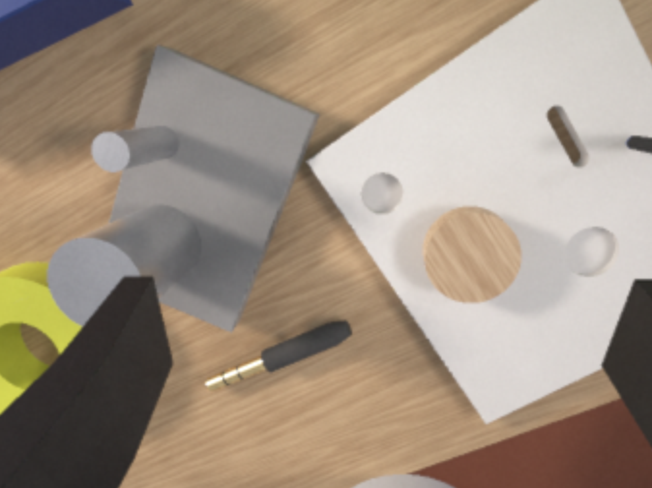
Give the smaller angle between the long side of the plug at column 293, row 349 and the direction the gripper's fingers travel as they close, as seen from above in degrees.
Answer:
27
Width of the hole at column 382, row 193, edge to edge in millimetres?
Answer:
16
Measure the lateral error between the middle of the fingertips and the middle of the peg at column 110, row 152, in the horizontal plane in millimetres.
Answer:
88
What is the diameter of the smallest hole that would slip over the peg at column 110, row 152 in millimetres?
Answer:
12
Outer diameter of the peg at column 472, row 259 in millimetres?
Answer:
33
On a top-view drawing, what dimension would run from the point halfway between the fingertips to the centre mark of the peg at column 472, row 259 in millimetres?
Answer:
31
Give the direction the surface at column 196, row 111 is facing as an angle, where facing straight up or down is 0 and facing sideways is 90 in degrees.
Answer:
0
